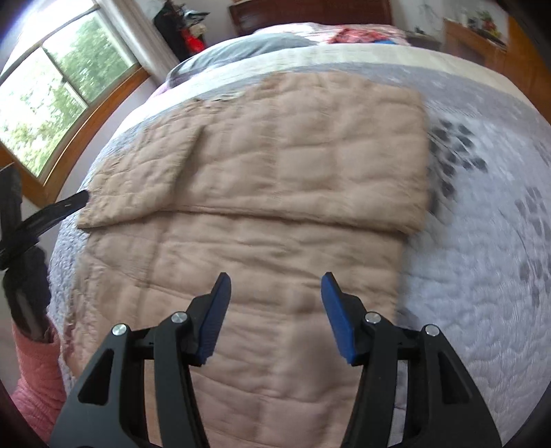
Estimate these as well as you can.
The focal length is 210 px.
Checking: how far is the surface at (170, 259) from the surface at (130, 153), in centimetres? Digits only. 32.5
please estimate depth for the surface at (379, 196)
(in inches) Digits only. 5.9
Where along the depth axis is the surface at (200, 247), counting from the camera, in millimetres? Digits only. 188
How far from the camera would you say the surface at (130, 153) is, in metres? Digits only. 0.356
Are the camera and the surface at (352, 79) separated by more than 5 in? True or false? true
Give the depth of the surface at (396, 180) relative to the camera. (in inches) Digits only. 6.0
